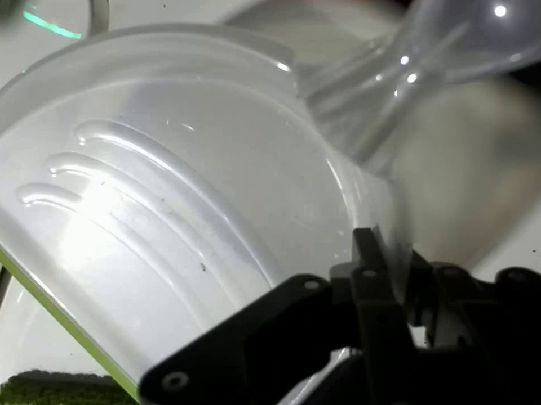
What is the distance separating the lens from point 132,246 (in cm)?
21.7

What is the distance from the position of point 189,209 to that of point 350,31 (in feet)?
0.423

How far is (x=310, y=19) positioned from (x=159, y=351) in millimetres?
197

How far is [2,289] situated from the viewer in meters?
0.337

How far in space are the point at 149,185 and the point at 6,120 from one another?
77 millimetres

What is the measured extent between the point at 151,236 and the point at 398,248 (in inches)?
4.95

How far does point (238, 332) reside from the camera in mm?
100

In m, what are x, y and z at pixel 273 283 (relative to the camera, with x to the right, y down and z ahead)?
(0.002, 0.041, 0.207)

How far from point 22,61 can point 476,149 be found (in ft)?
0.994

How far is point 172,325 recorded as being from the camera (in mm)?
221

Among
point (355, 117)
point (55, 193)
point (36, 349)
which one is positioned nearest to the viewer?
point (355, 117)

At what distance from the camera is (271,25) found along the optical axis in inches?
9.08

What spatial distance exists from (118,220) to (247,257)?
0.068 m

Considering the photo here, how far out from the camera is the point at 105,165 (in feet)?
0.697

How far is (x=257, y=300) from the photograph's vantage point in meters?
0.113

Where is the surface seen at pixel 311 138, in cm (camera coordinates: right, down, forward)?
(2.0, -3.1, 19.8)

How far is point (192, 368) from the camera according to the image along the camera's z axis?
8.9cm

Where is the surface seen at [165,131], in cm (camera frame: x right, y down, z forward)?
(-5.0, -3.4, 20.5)

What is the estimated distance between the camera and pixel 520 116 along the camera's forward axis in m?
0.219

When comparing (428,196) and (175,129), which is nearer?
(175,129)

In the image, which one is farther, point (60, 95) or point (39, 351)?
point (39, 351)

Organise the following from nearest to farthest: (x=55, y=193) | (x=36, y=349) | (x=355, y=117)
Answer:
(x=355, y=117), (x=55, y=193), (x=36, y=349)

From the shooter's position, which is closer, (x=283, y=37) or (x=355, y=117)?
(x=355, y=117)
